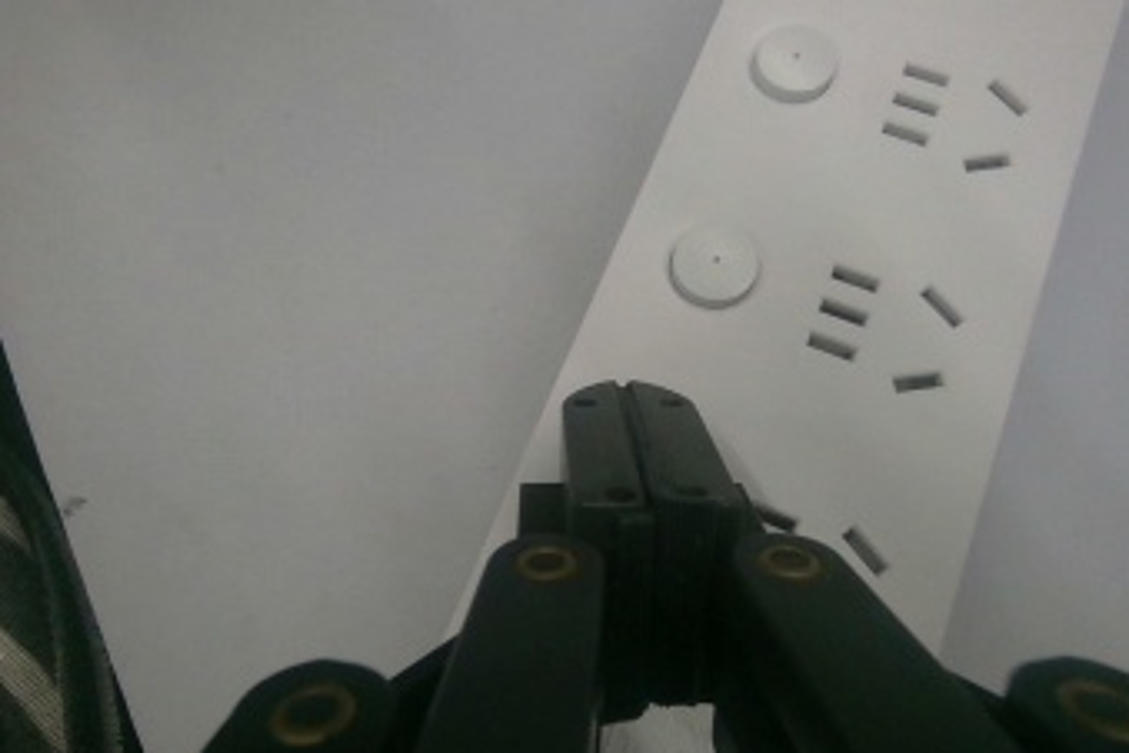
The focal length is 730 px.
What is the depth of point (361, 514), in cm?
14.6
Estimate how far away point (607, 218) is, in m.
0.16
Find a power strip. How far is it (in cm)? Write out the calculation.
Pixel: (820, 291)
Edge pixels: (651, 174), (1028, 326)
Apparent size = √((1028 - 651)² + (326 - 174)²) = 406 px
Actual size ≈ 6.7 cm
Distance = focal length × actual size / apparent size = 730 × 6.7 / 406 = 12.0 cm
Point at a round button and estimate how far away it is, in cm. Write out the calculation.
Pixel: (794, 58)
Edge pixels: (754, 64), (837, 64)
Apparent size = 837 - 754 = 83 px
Actual size ≈ 1.5 cm
Distance = focal length × actual size / apparent size = 730 × 1.5 / 83 = 13.2 cm
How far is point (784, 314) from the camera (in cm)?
12.0
